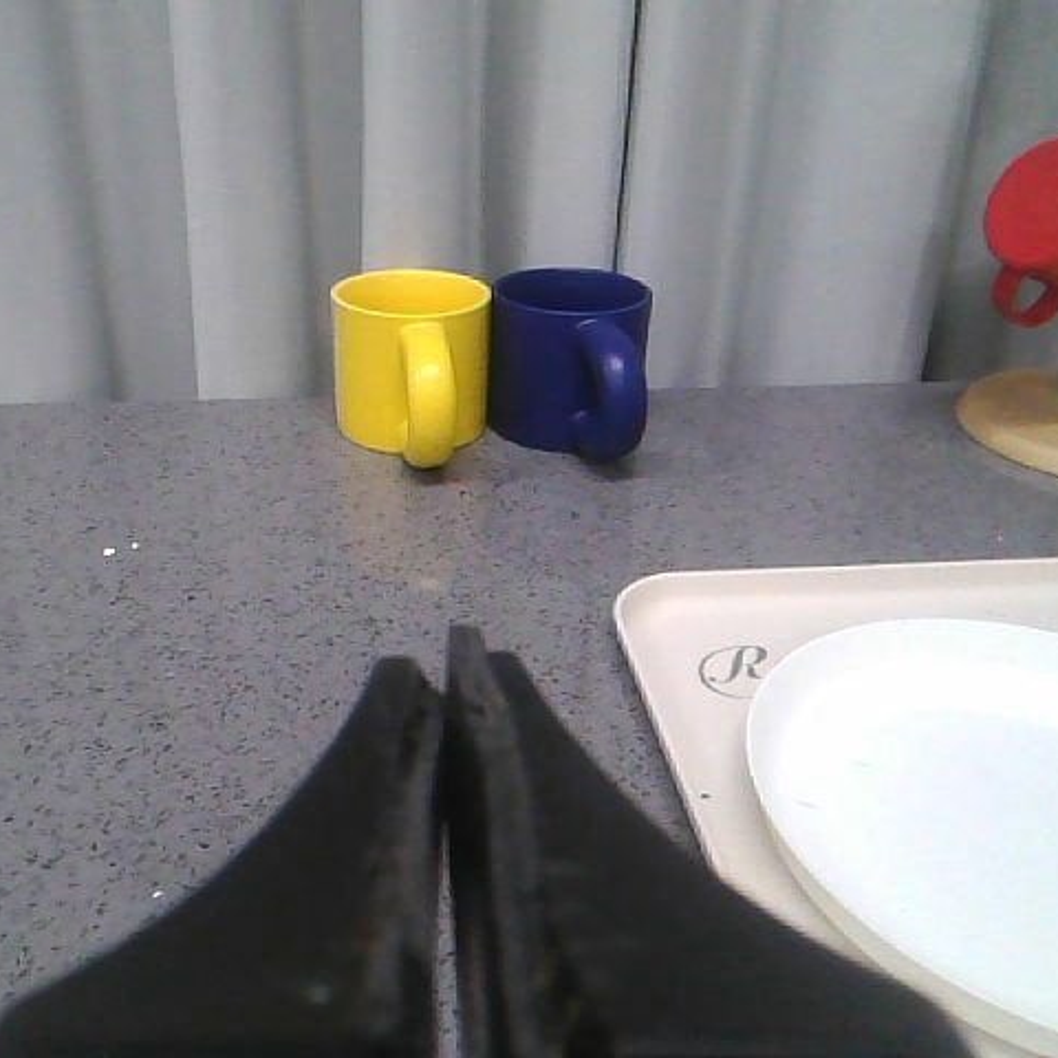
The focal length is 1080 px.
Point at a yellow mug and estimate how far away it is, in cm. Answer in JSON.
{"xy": [411, 325], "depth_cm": 56.5}
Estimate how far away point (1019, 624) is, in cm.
45.1
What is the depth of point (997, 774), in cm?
36.8
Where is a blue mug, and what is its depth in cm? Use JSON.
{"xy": [567, 391], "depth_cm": 58.6}
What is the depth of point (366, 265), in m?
0.651
